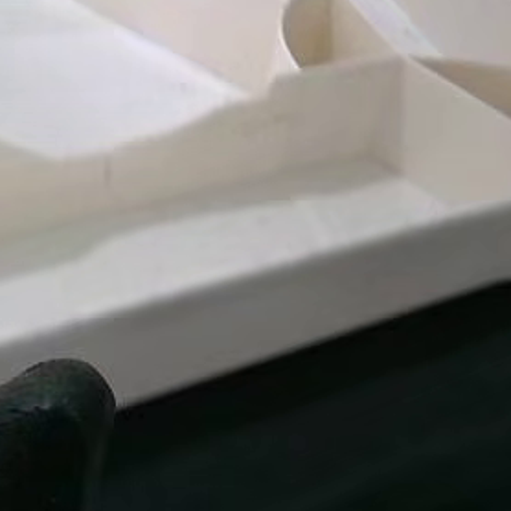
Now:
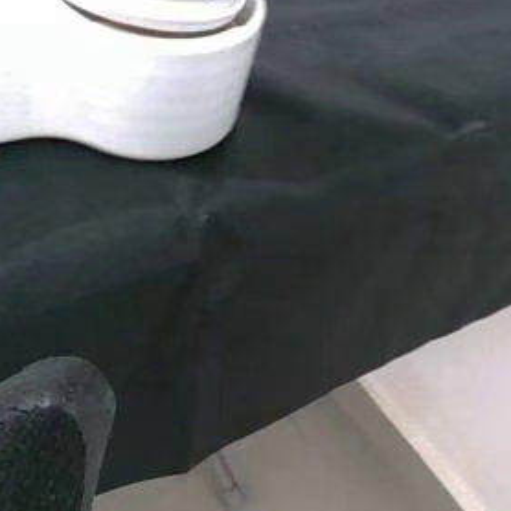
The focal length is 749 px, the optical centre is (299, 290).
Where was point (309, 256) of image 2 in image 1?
out of view
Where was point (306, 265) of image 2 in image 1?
out of view
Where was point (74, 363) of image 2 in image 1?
on the gripper
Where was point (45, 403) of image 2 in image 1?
on the gripper
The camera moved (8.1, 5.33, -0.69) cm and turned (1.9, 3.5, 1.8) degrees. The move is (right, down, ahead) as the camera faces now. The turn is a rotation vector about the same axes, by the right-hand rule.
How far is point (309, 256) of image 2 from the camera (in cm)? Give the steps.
In image 1: out of view, so can't triangulate
Depth by eye ~ 23.8 cm
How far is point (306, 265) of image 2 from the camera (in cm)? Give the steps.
In image 1: out of view, so can't triangulate
Depth by eye ~ 23.9 cm
